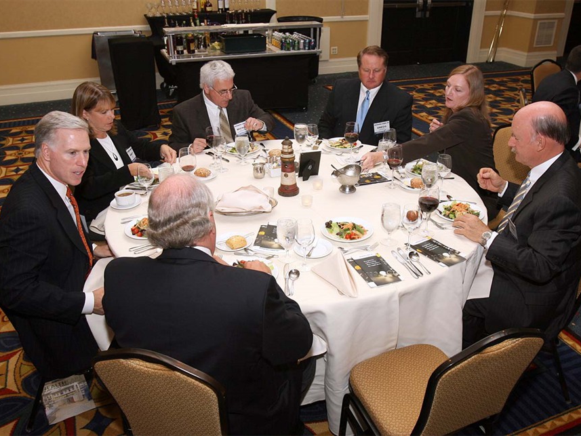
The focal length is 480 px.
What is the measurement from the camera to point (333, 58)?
9.43 m

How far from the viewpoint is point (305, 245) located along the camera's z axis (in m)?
2.12

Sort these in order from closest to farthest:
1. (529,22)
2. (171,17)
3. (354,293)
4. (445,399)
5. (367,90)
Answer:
(445,399) → (354,293) → (367,90) → (171,17) → (529,22)

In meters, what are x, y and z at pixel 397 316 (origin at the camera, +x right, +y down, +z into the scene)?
(0.45, 0.42, 2.03)

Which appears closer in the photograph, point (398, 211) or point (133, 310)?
point (133, 310)

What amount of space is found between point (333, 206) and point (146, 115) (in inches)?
189

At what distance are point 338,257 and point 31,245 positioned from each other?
1.27 m

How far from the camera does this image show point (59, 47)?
25.5 feet

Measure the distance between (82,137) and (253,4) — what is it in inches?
274

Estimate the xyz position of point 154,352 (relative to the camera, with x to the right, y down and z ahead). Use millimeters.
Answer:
(-397, 391, 1406)

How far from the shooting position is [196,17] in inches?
299

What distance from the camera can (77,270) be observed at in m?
2.27

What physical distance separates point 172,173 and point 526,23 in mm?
9619

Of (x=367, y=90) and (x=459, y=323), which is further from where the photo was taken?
(x=367, y=90)

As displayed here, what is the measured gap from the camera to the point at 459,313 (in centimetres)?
217

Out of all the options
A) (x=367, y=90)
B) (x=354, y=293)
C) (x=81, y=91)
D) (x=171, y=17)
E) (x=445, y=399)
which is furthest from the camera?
(x=171, y=17)

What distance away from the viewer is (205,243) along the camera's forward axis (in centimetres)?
164

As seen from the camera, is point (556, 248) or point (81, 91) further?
point (81, 91)

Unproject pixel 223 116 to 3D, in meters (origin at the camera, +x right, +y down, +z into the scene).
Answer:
(-0.55, -0.83, 3.97)

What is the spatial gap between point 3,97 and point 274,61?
4496mm

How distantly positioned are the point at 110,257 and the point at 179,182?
117cm

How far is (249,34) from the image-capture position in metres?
7.05

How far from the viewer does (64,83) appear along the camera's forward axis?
8.01m
